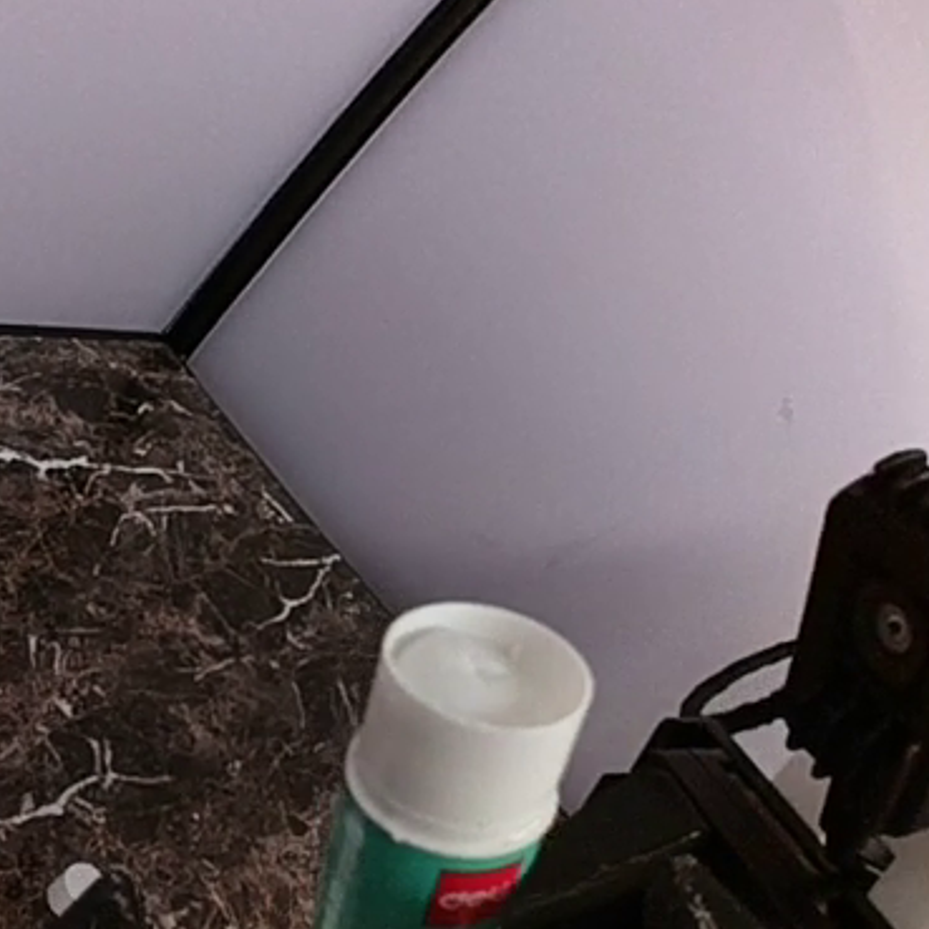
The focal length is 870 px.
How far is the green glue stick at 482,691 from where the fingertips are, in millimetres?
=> Estimated at 35 mm.
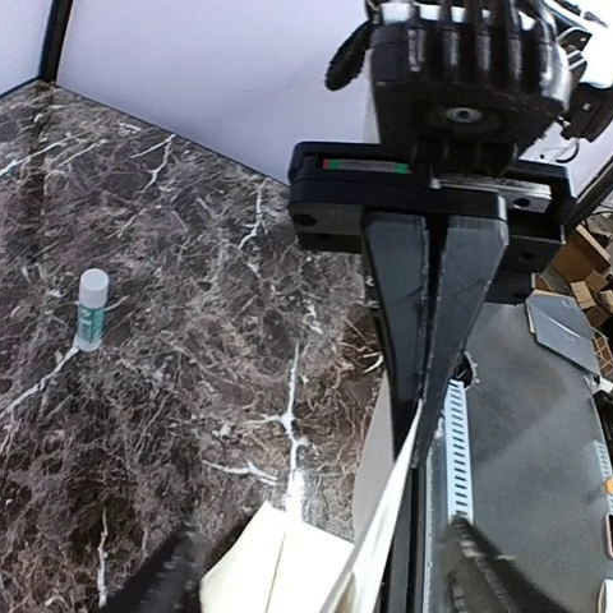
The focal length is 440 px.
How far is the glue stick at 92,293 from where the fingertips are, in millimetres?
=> Estimated at 291 mm.
